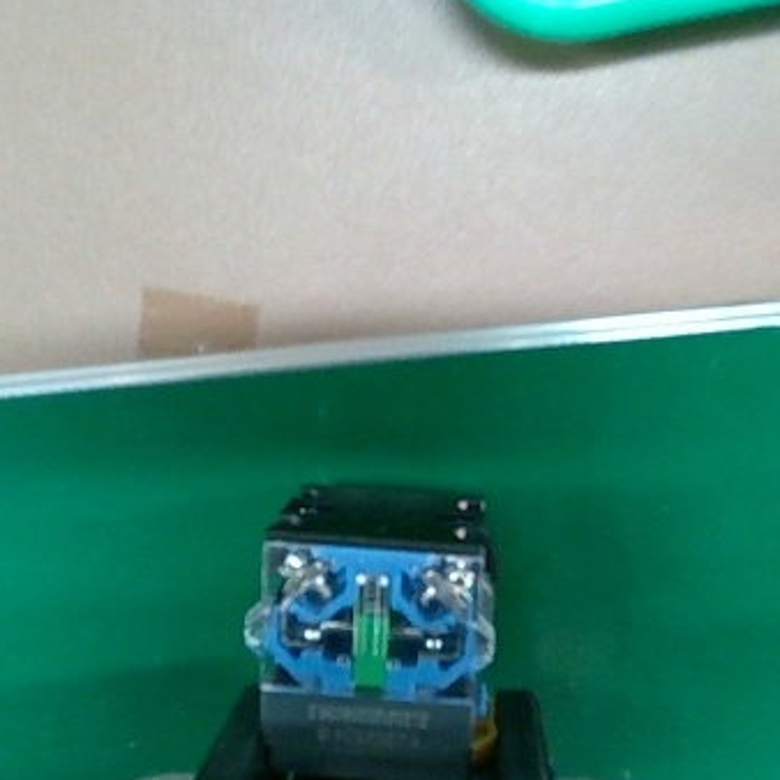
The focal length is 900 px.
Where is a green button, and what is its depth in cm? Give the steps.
Pixel: (372, 658)
Endpoints: (371, 575), (371, 691)
Apparent size = 691 - 575 = 116 px
Actual size ~ 1.7 cm
Depth = focal length * actual size / apparent size = 900 * 1.7 / 116 = 13.2 cm
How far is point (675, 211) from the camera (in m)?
0.217
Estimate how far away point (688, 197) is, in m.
0.216
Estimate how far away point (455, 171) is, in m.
0.215
